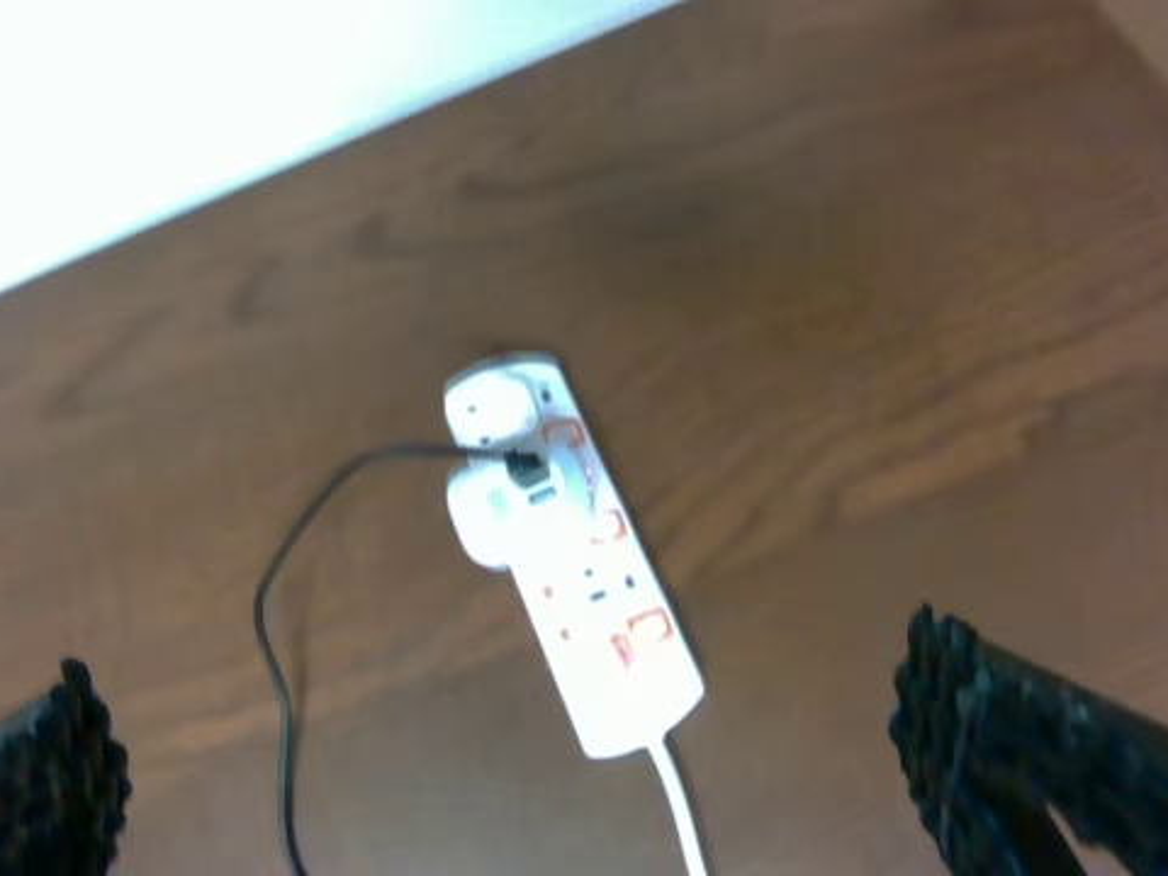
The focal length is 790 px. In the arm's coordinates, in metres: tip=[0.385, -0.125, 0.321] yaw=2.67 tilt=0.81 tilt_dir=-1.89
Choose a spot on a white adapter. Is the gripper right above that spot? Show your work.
White adapter: pixel (543, 521)
Going straight down, the gripper lands at: (586, 736)
Gap right in the image ≈ -0.015 m
Gap up in the image ≈ 0.097 m
Image right, in the arm's axes = (cos(yaw), sin(yaw)) = (cos(2.67), sin(2.67)) = (-0.891, 0.454)
Image up, in the arm's axes = (-sin(yaw), cos(yaw)) = (-0.454, -0.891)
Move = gap right × image right + gap up × image up = -0.015 × (-0.891, 0.454) + 0.097 × (-0.454, -0.891) = (-0.031, -0.093) m
Goal = tip + move = (0.385, -0.125) + (-0.031, -0.093) = (0.354, -0.218) m
Distance to move = √((-0.031)² + (-0.093)²) = 0.098 m
Lined up (within 0.02 m)? 0.098 ≥ 0.02, so no
